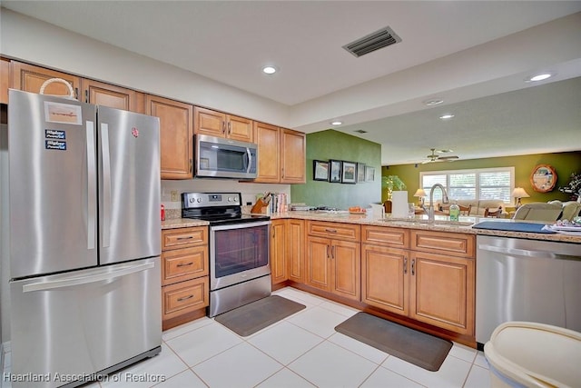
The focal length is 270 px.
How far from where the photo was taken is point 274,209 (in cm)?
377

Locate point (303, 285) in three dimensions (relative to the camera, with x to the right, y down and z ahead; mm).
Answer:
(163, 1132, 3293)

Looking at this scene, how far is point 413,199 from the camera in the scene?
1038 centimetres

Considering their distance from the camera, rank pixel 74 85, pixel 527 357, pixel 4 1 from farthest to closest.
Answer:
1. pixel 74 85
2. pixel 4 1
3. pixel 527 357

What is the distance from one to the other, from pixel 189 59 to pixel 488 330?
10.8 feet

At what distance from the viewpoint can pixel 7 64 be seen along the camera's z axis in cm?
181

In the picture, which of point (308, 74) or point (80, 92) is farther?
point (308, 74)

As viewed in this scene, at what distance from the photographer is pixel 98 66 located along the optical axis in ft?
7.05

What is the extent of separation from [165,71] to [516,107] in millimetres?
4560

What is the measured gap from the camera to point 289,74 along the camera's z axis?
8.93ft

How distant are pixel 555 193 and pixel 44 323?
11136 mm

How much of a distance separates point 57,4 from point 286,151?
8.46 feet

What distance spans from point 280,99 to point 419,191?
7738mm

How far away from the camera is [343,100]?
3.13 meters

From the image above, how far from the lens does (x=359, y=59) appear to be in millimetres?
2402

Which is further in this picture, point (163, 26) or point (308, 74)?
point (308, 74)

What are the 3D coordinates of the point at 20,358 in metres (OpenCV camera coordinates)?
(-1.49, 0.91, 1.47)

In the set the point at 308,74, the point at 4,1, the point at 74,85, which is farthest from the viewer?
the point at 308,74

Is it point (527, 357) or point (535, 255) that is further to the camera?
point (535, 255)

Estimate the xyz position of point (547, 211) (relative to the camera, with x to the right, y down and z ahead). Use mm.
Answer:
(3703, 248, 3836)

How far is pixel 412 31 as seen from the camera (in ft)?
6.51

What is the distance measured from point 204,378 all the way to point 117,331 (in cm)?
66

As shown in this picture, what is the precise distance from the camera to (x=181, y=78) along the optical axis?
2.65 meters
